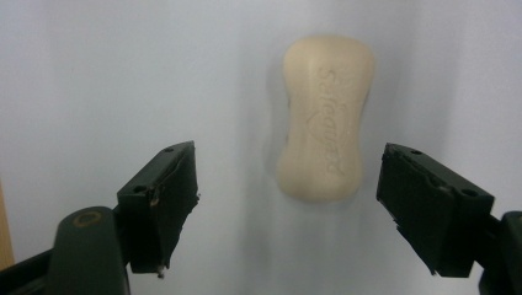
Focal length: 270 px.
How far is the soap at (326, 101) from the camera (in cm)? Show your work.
True span: about 9.1 cm
Edges: (321, 200), (330, 34)
Apparent span = sqrt((330 - 321)^2 + (200 - 34)^2) = 166 px
Distance from the camera = focal length * true span / apparent span = 270 * 9.1 / 166 = 14.8 cm
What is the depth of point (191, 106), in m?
0.166
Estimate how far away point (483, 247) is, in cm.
6.7
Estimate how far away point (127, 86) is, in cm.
16.1
